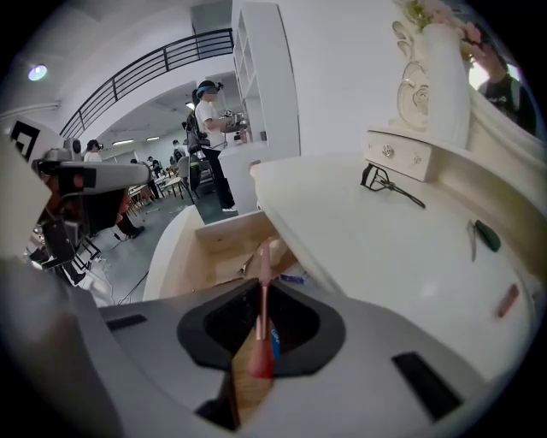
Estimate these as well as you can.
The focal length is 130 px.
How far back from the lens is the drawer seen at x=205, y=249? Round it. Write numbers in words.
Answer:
Eleven inches.
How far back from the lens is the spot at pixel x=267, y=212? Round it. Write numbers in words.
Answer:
Seven inches.
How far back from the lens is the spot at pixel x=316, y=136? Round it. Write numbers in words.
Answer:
Twenty-six inches.
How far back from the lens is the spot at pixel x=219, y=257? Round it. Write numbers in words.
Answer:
Eleven inches.
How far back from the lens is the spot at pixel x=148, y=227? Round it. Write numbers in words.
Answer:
Seventy-one inches.
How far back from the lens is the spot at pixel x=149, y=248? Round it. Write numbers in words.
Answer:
Fifty-four inches.
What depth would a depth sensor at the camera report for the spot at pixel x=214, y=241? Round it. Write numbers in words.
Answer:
Eleven inches.
